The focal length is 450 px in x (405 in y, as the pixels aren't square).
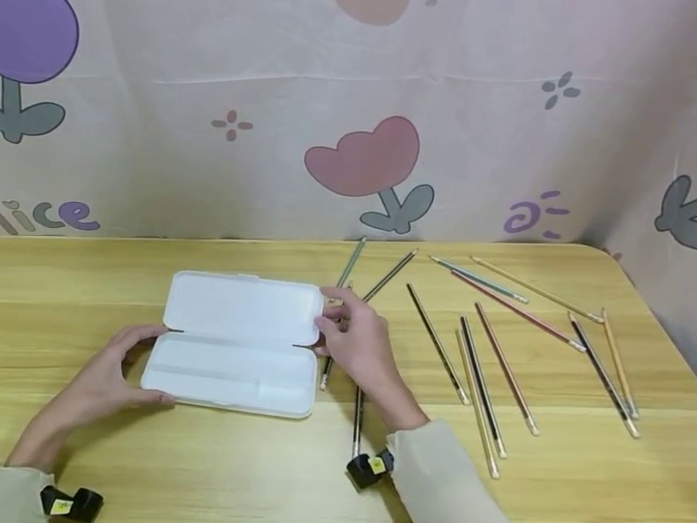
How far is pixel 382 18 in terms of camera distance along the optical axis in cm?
45.0

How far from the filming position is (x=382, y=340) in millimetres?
514

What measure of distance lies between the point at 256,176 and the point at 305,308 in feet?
0.68

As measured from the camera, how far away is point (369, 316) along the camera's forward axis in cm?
51.6

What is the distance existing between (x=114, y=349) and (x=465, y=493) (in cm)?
37.2

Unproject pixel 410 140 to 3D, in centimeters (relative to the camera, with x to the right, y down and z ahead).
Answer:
(7.7, -17.2, 58.6)

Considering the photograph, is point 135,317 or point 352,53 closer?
point 352,53

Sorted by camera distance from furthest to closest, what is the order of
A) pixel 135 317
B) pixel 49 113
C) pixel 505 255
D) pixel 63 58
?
pixel 505 255 → pixel 135 317 → pixel 49 113 → pixel 63 58

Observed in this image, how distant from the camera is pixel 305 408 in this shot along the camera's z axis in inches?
20.45

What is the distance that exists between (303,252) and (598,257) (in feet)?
1.45

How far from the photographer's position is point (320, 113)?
529 mm

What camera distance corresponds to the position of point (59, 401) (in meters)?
0.41

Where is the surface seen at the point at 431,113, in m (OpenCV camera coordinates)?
(0.099, -0.199, 0.560)

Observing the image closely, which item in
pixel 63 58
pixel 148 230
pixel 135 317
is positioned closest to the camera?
pixel 63 58

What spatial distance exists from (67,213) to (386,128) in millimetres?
472

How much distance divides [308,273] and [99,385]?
0.32 meters

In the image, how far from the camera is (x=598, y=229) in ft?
2.52

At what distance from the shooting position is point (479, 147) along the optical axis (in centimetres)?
61.2

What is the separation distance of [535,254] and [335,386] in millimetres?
396

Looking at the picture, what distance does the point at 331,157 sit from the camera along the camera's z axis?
58.5 cm

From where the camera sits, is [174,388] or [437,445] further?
[174,388]

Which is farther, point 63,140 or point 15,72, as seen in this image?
point 63,140

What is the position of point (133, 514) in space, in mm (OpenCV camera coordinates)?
(-212, 280, 431)
